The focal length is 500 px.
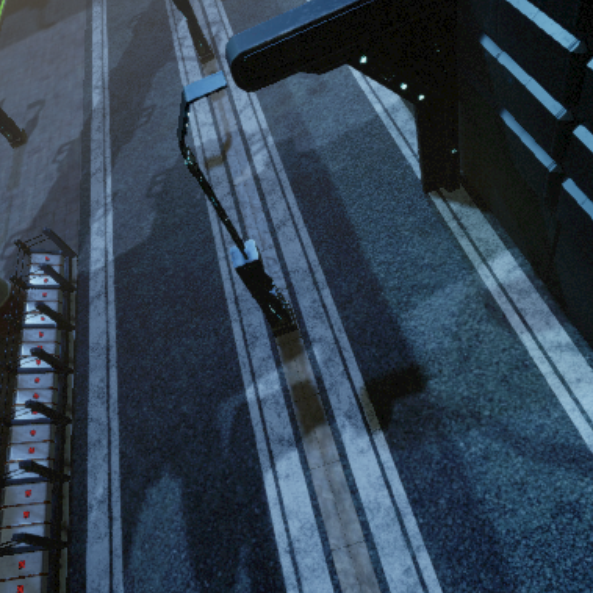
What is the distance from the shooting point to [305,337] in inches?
405

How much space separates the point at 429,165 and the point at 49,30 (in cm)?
2096

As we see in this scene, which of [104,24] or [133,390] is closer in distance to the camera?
[133,390]

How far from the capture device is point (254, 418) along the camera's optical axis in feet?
31.7

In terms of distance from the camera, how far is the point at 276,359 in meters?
10.2

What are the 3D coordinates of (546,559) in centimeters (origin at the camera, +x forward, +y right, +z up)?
(752, 343, -361)

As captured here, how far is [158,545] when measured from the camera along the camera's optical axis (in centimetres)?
892

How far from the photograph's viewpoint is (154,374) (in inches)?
423

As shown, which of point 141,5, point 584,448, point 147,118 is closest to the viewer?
point 584,448

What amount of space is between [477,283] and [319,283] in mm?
3110

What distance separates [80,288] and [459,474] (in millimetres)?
9730

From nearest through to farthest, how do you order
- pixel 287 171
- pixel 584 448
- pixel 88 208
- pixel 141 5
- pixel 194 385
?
pixel 584 448, pixel 194 385, pixel 287 171, pixel 88 208, pixel 141 5

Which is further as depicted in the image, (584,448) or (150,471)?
(150,471)

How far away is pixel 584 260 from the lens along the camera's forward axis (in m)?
7.69

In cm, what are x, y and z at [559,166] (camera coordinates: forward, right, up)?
(702, 356, 180)

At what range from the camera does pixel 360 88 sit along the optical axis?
13778mm

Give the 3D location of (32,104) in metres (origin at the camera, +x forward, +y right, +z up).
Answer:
(18.72, -10.57, 7.69)

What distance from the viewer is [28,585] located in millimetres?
8688

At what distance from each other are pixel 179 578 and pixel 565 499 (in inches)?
242

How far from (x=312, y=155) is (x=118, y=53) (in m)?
11.3

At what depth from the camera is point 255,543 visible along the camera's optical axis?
8546 mm

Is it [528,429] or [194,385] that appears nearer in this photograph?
[528,429]

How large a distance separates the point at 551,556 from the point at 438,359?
3220 millimetres
